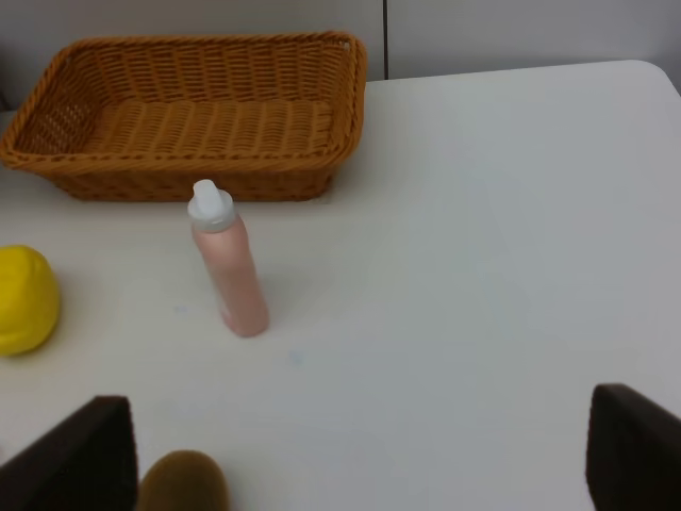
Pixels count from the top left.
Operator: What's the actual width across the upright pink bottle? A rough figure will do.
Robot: 3 cm
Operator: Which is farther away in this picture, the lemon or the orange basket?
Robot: The orange basket
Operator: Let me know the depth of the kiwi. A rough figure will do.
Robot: 35 cm
